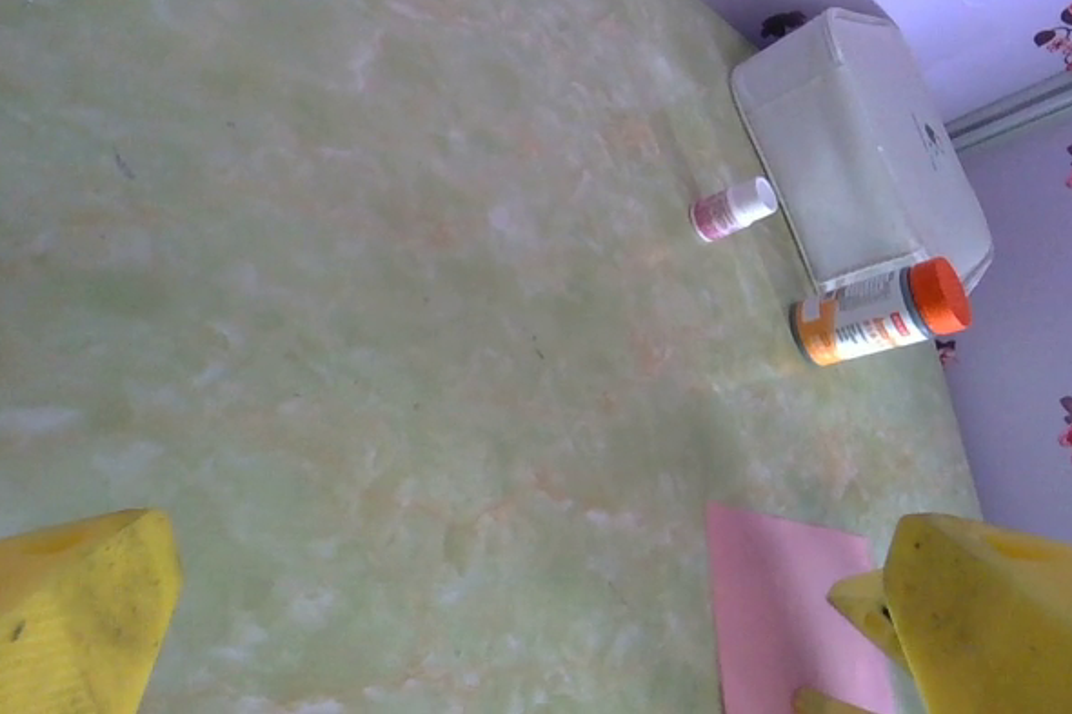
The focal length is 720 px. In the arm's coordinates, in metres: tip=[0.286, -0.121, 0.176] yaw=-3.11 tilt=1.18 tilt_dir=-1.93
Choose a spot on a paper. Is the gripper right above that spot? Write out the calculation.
Paper: pixel (785, 611)
Where the gripper would land: (138, 585)
Offset right in the image ≈ 0.358 m
Offset up in the image ≈ 0.017 m, after correcting for the viewing angle (in raw pixels, the point is below the landing spot)
Image right, in the arm's axes = (cos(yaw), sin(yaw)) = (cos(-3.11), sin(-3.11)) = (-1.000, -0.032)
Image up, in the arm's axes = (-sin(yaw), cos(yaw)) = (0.032, -1.000)
Move = offset right * image right + offset up * image up = 0.358 * (-1.000, -0.032) + 0.017 * (0.032, -1.000) = (-0.357, -0.028) m
Target = tip + move = (0.286, -0.121) + (-0.357, -0.028) = (-0.071, -0.149) m
Length of the move = sqrt((-0.357)^2 + (-0.028)^2) = 0.358 m
Lined up (within 0.02 m)? 0.358 >= 0.02, so no
